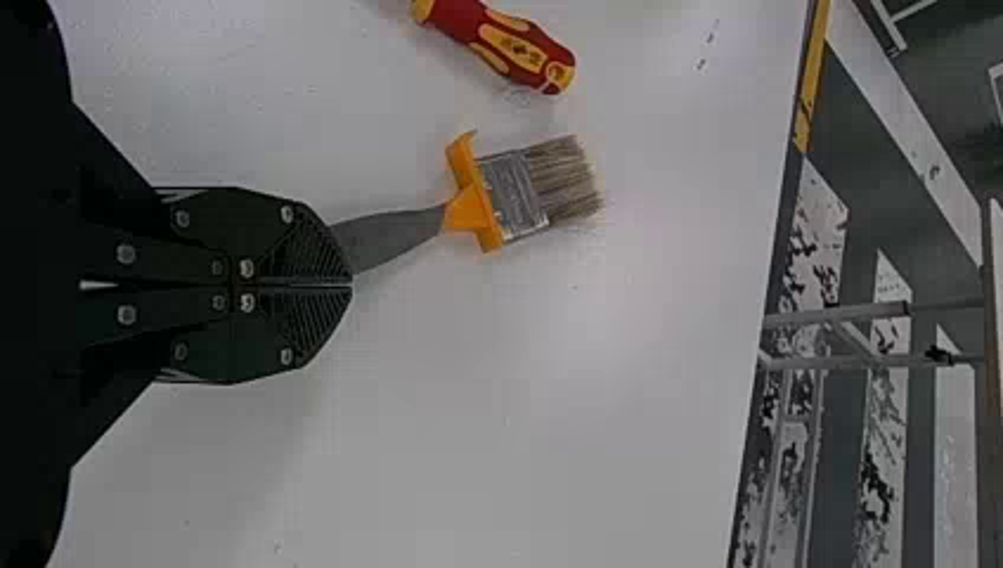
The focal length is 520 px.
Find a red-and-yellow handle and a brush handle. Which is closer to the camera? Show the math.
Red-and-yellow handle: at (509, 41), depth ≈ 28.6 cm
Brush handle: at (374, 237), depth ≈ 23.5 cm
Comparison: 23.5 < 28.6
Answer: brush handle
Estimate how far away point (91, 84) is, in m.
0.195
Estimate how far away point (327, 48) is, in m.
0.253
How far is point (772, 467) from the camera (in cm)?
167.9
